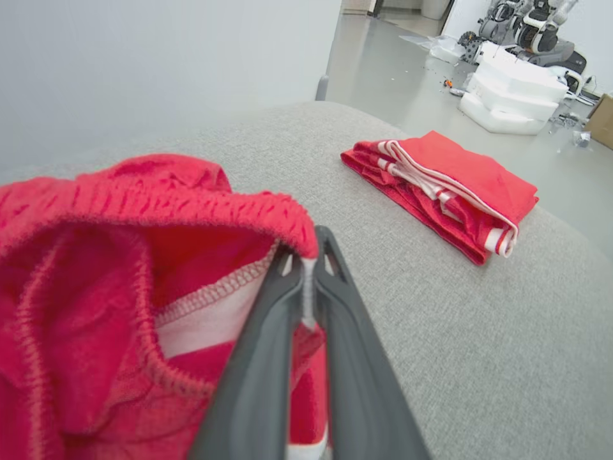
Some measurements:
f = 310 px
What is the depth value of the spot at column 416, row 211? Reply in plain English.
Estimated at 29.8 cm.
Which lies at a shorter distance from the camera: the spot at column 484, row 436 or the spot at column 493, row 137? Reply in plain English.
That would be the spot at column 484, row 436.
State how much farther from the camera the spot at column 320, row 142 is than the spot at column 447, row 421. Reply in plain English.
Around 20.1 cm, I think.
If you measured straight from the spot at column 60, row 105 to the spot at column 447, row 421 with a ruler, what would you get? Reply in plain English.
That's roughly 66.1 cm.
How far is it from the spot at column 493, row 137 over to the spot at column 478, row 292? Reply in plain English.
That's roughly 172.0 cm.
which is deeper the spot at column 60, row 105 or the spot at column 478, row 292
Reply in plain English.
The spot at column 60, row 105 is further away.
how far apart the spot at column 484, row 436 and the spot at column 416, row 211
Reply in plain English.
Best guess: 18.2 cm.
